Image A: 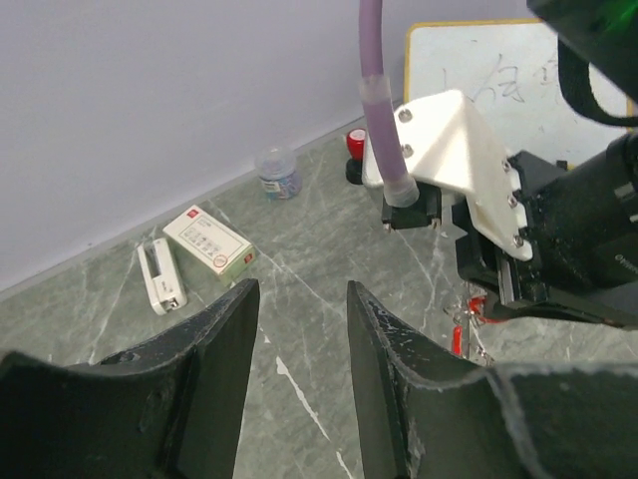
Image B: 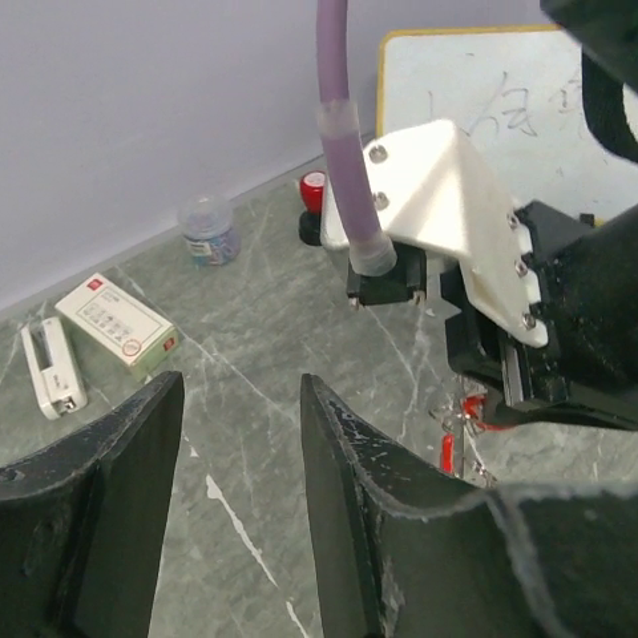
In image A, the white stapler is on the left.
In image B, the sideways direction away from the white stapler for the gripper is right.
